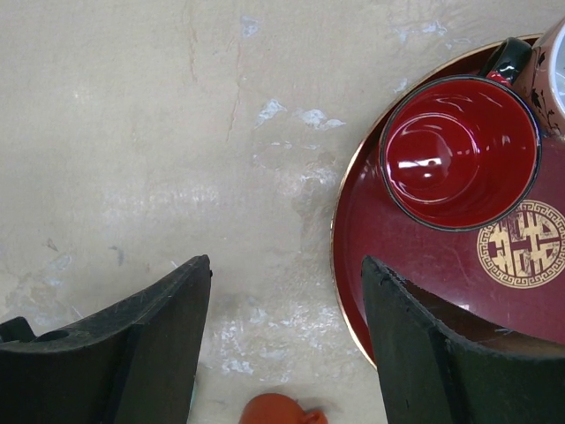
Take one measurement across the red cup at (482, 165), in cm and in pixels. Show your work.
Actual size ≈ 8.6 cm
Edge pixels: (438, 80), (507, 213)
Size in pixels = sqrt((507 - 438)^2 + (213 - 80)^2) = 150 px
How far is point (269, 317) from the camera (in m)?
0.341
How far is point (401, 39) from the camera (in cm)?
29.8
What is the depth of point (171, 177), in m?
0.339
